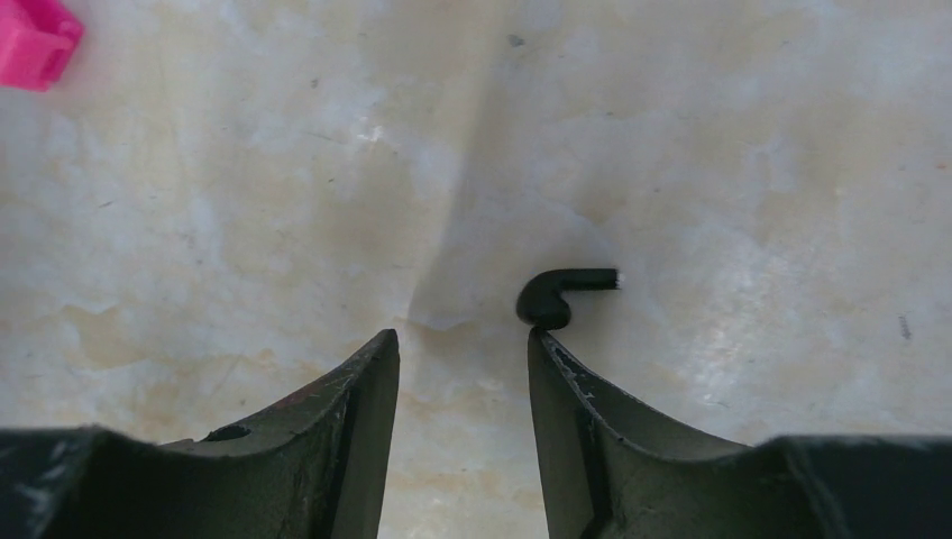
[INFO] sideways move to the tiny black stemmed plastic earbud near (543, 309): 2.5 cm to the right
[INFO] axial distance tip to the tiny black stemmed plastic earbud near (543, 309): 0.7 cm
